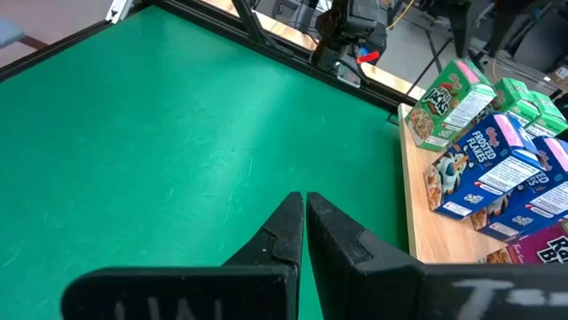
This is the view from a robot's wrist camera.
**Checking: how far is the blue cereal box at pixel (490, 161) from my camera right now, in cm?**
30.7 cm

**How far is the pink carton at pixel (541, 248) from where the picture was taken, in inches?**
10.7 in

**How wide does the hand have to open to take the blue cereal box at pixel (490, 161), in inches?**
3.2 in

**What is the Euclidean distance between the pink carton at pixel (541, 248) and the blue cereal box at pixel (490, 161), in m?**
0.093 m

